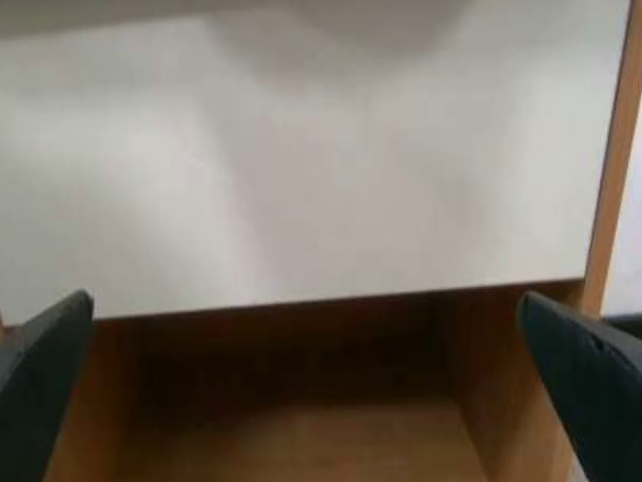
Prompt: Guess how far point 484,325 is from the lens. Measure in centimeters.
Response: Somewhere near 49.0 centimeters.

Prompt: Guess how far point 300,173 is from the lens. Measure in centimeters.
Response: Somewhere near 27.4 centimeters.

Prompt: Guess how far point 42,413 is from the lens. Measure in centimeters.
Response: Somewhere near 9.3 centimeters.

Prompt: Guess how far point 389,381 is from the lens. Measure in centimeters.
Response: Somewhere near 59.1 centimeters.

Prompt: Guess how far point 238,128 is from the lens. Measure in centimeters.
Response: Somewhere near 26.2 centimeters.

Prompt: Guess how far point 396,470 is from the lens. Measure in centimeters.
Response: Somewhere near 49.6 centimeters.

